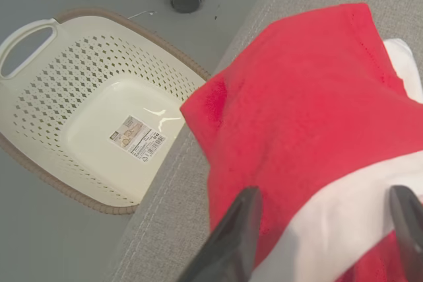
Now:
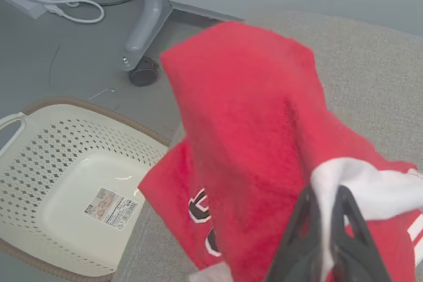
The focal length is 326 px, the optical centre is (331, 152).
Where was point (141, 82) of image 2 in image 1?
[182, 9]
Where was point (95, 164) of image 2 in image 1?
[125, 87]
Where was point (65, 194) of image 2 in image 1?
[91, 114]
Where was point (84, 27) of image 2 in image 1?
out of view
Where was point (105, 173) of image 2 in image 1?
[135, 98]
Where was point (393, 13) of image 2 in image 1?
out of view
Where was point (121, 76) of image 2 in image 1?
out of view
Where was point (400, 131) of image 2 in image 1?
out of view
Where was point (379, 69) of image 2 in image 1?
out of view
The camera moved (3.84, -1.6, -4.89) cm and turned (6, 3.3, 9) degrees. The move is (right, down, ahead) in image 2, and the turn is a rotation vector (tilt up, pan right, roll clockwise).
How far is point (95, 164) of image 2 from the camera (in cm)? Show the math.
Same point in image 1: (125, 87)
Lens distortion: too large to triangulate
Estimated depth ~ 55.1 cm
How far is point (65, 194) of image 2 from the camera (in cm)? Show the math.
Same point in image 1: (91, 114)
Lens distortion: too large to triangulate
Estimated depth ~ 52.8 cm
